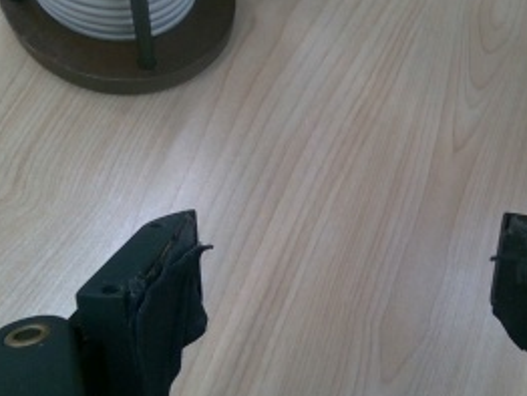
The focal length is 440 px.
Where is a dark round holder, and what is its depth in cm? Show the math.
Position in the image: (95, 63)
Edge pixels: (21, 43), (226, 43)
Span in pixels = 226 − 21 = 205 px
Actual span ≈ 9.0 cm
Depth = focal length × actual span ÷ span in pixels = 440 × 9.0 ÷ 205 = 19.3 cm
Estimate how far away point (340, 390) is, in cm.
18.3
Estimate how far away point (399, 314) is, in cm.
19.9
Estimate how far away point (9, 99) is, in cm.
19.1
